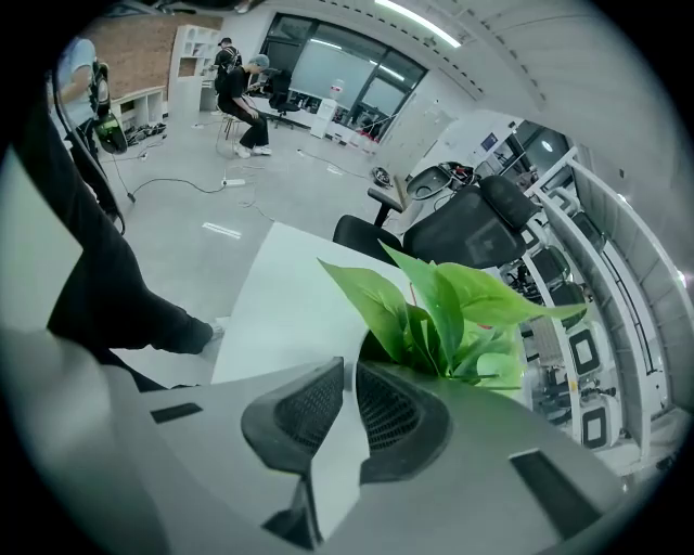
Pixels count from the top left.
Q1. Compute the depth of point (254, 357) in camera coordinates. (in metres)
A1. 0.177 m

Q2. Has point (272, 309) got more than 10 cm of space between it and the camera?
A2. yep

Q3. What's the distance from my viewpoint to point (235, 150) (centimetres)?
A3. 151.0 cm

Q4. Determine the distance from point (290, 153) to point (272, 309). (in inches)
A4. 109.3 in

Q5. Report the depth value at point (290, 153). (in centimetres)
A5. 203.8 cm

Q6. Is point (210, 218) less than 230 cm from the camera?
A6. yep

